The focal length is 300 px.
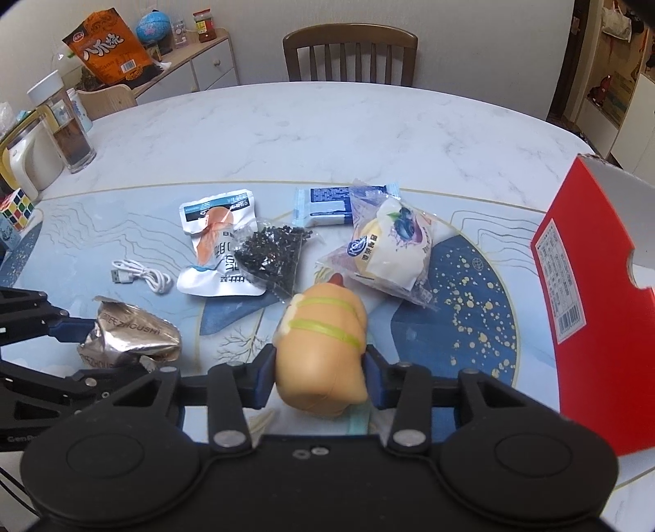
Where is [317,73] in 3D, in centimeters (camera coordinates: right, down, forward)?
(-1.5, -72.6, 89.2)

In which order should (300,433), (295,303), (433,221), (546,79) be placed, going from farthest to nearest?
(546,79) > (433,221) > (300,433) > (295,303)

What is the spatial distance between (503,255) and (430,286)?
0.082 meters

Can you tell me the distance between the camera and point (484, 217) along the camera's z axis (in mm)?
259

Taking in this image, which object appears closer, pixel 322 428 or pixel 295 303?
pixel 295 303

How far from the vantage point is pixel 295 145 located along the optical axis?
0.338 metres

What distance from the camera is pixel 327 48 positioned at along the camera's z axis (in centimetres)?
81.0

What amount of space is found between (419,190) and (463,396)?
249mm

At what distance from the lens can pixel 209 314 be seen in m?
0.219

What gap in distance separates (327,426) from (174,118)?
0.525 metres

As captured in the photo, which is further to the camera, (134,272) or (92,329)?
(134,272)

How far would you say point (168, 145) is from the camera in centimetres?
37.6

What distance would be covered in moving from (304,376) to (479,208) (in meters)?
0.247

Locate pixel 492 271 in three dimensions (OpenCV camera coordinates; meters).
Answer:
(0.142, -0.007, 0.225)

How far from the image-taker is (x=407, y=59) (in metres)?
0.795

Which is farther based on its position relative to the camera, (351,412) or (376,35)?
(376,35)

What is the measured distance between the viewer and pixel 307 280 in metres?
0.231

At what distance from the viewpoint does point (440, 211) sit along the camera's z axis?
0.265m

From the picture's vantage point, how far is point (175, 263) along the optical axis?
0.817ft

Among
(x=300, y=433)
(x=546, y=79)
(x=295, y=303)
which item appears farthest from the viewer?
(x=546, y=79)

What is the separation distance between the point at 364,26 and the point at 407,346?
100.9 centimetres

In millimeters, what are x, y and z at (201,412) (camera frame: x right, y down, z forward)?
(-79, 86, 175)

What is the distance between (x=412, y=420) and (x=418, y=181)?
10.82 inches
